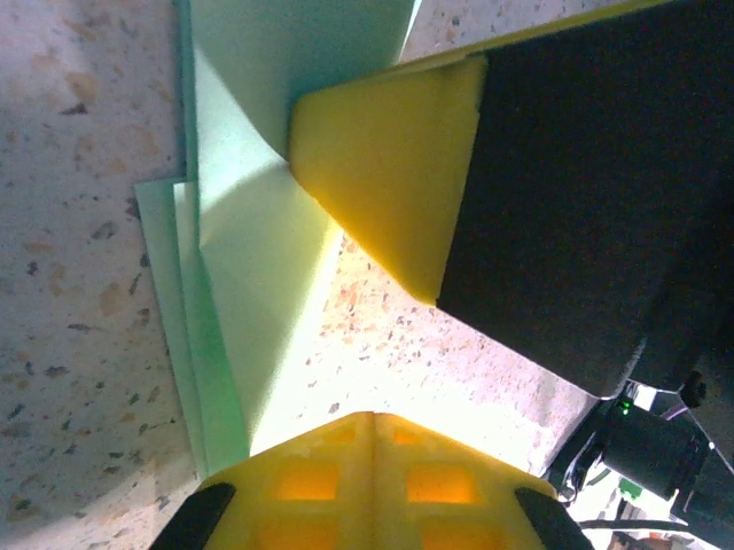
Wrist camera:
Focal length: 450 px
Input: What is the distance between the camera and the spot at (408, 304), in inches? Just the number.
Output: 5.1
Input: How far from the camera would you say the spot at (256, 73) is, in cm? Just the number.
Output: 7.4
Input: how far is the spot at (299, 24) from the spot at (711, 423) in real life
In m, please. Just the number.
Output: 0.095
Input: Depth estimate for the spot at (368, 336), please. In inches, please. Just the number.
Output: 4.8
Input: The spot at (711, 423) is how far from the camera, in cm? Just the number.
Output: 7.1
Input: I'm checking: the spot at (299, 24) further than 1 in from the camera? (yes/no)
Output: Yes
